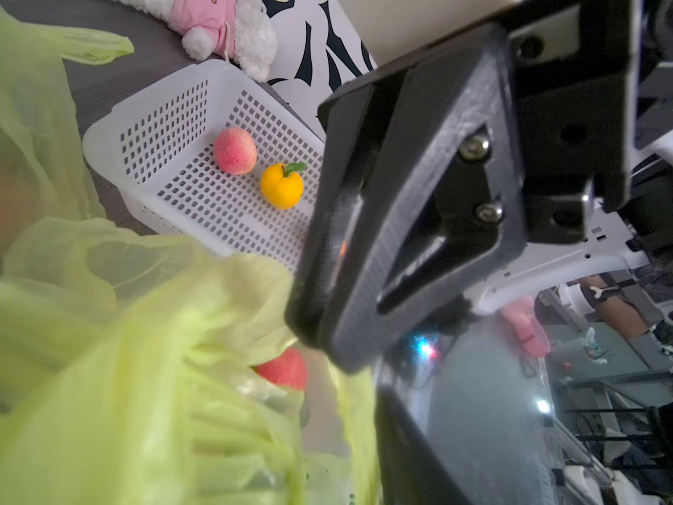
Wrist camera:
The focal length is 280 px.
Estimate how far from the lens pixel x=230, y=41 is. (Unit: mm)
520
Check if pixel x=292, y=93 is closer to camera than pixel x=54, y=195.
No.
What's farther from the viewpoint: pixel x=180, y=193 or pixel x=41, y=52?
pixel x=180, y=193
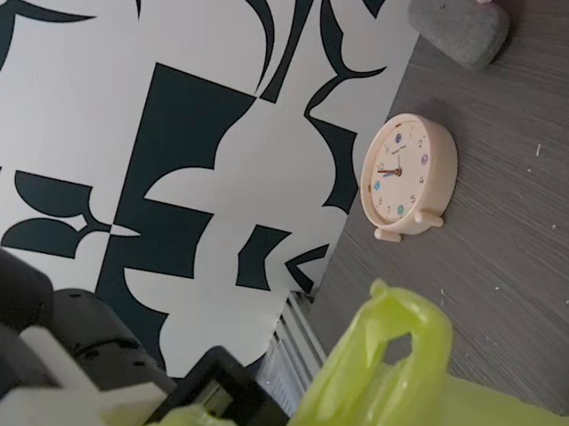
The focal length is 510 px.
Estimate how far from the lens pixel x=82, y=174 is. (Unit: mm)
630
Check if pixel x=54, y=296 is closer to camera than pixel x=401, y=243.
Yes.
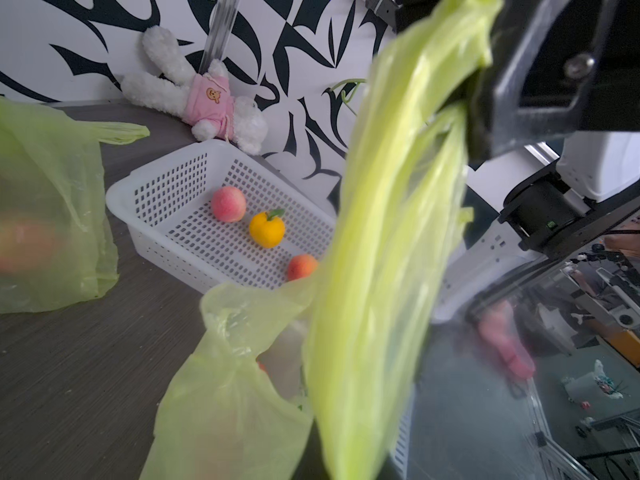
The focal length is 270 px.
Estimate how far from the lens pixel x=217, y=114 is. (Unit: mm)
663
Check if pixel x=23, y=274 is closer to camera than pixel x=299, y=128.
Yes.
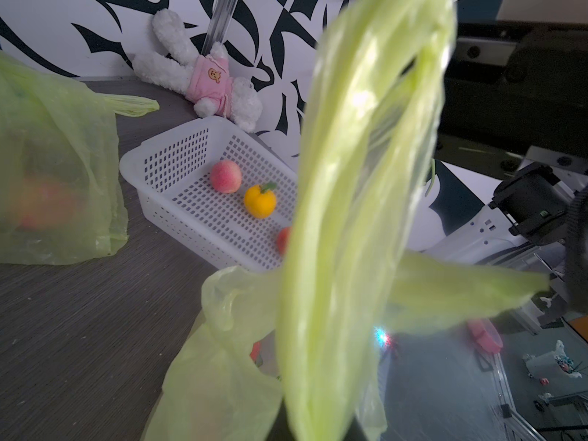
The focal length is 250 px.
Estimate how far from the lens pixel x=108, y=57 is. (Unit: mm)
564
Check if pixel x=183, y=165 is closer to camera than pixel x=112, y=224.
No.
